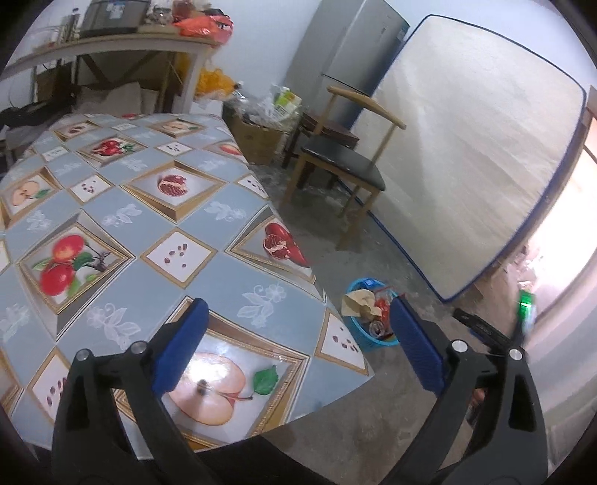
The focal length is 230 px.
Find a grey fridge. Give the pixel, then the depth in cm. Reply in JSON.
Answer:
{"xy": [351, 49], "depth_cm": 126.6}

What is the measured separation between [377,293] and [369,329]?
13.4 centimetres

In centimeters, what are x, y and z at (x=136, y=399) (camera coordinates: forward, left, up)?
(4.0, 4.6, -4.6)

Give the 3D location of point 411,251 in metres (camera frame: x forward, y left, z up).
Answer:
(1.370, -0.729, -0.086)

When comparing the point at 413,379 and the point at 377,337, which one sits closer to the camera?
the point at 377,337

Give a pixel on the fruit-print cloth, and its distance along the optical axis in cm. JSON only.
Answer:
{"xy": [149, 209], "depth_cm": 26.1}

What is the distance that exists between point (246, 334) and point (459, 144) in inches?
58.92

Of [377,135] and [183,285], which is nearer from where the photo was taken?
[183,285]

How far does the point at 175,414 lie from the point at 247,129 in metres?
1.470

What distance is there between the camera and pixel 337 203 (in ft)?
5.050

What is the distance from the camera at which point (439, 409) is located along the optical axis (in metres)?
0.040

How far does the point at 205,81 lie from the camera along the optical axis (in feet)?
4.121

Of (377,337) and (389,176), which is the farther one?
(389,176)

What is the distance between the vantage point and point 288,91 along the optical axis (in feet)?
5.364

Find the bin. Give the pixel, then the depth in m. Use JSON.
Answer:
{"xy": [368, 341], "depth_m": 0.587}

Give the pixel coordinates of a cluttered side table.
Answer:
(112,41)

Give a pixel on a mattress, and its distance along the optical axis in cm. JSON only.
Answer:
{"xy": [466, 149], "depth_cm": 103.4}

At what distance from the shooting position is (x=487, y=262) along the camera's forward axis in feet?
3.217

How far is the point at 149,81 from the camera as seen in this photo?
0.986 m

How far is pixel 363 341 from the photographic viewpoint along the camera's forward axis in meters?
0.598

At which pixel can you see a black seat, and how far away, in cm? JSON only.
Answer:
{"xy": [343, 164], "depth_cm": 91.7}

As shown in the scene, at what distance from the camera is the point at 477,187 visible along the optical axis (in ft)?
3.329

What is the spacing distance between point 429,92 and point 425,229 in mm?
963
